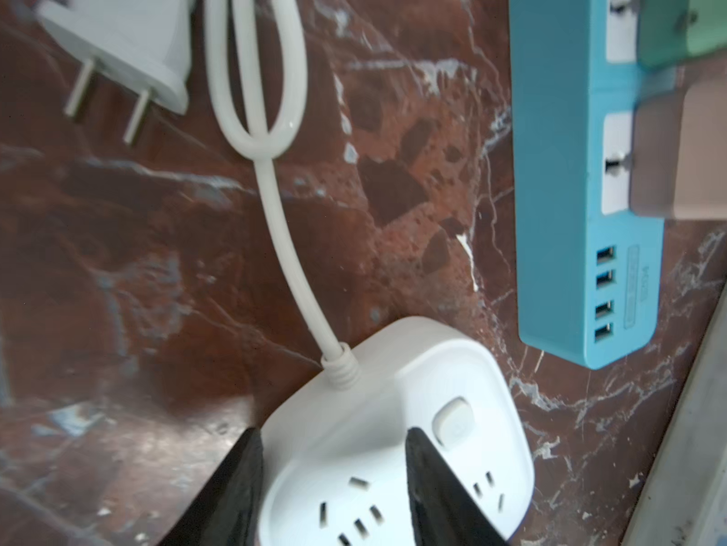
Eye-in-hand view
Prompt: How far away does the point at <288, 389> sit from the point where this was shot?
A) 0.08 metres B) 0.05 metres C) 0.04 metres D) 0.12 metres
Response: D) 0.12 metres

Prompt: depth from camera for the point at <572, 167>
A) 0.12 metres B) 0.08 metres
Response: A) 0.12 metres

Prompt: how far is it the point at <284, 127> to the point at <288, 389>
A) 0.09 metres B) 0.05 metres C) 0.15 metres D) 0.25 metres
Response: A) 0.09 metres

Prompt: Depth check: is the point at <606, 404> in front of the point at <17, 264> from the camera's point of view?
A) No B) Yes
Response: A) No

